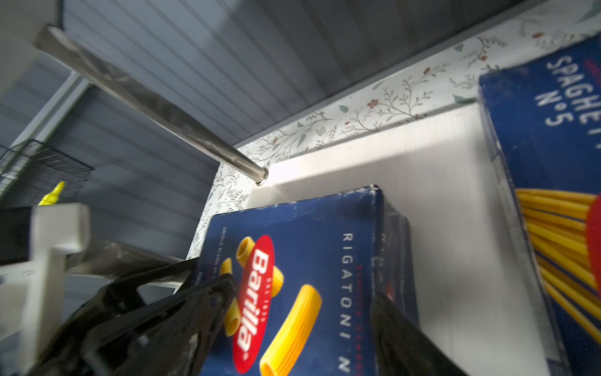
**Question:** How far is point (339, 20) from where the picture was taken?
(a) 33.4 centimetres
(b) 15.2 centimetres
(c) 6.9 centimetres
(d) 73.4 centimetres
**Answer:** (a) 33.4 centimetres

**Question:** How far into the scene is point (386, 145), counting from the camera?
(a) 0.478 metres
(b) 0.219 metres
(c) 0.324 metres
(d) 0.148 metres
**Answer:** (b) 0.219 metres

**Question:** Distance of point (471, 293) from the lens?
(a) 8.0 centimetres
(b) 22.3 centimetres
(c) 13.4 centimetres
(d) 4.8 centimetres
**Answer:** (c) 13.4 centimetres

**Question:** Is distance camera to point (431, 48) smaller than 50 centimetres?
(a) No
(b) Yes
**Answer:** (b) Yes

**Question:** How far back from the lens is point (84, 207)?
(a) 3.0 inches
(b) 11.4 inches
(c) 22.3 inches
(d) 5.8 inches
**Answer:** (d) 5.8 inches

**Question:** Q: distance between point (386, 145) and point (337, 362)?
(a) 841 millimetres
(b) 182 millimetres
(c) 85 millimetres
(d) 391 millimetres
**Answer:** (b) 182 millimetres

